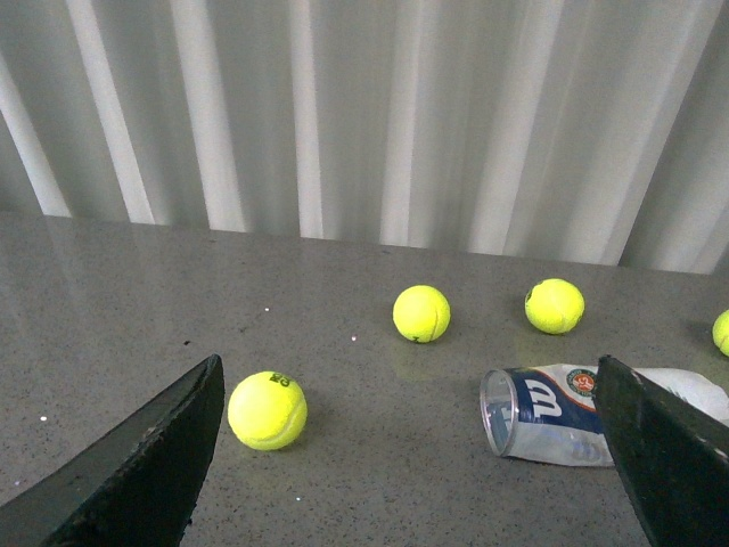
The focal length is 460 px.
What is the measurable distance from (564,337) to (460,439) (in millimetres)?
229

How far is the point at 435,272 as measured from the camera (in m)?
0.689

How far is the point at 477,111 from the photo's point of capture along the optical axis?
646 millimetres

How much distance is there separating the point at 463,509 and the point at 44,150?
789 millimetres

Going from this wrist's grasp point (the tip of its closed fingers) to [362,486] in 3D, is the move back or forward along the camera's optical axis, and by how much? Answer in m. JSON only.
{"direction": "forward", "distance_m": 0.276}

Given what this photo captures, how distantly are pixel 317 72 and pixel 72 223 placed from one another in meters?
0.495

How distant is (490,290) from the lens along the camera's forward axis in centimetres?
65.6

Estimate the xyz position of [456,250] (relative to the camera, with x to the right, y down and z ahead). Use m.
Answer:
(0.154, -0.051, 0.763)

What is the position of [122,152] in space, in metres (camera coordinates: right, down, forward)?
(-0.375, -0.199, 0.701)

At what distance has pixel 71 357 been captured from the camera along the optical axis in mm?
490

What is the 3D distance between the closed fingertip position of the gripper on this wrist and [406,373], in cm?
40.4

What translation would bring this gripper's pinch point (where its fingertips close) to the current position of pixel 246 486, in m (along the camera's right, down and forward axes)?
(-0.105, 0.147, 0.269)

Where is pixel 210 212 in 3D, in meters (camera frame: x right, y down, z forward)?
(-0.259, -0.114, 0.763)

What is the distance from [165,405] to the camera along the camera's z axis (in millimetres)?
80

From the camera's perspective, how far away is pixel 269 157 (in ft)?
2.360

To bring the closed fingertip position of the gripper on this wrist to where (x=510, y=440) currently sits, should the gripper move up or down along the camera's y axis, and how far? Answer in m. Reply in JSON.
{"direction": "down", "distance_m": 0.115}

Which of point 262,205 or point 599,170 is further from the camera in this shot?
point 262,205

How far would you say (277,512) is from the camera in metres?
0.353

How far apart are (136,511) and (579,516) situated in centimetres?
39.5

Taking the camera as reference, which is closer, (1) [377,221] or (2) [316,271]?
(2) [316,271]

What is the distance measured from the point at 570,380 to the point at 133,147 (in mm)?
672

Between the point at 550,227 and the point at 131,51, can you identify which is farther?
the point at 550,227

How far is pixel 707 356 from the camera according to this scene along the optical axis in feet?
1.808

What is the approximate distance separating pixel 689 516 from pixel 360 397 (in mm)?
401

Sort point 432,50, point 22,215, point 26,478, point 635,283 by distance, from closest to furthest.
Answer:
1. point 26,478
2. point 432,50
3. point 635,283
4. point 22,215

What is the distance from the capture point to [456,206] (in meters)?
0.732

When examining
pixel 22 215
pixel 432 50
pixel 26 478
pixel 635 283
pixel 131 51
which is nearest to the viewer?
pixel 26 478
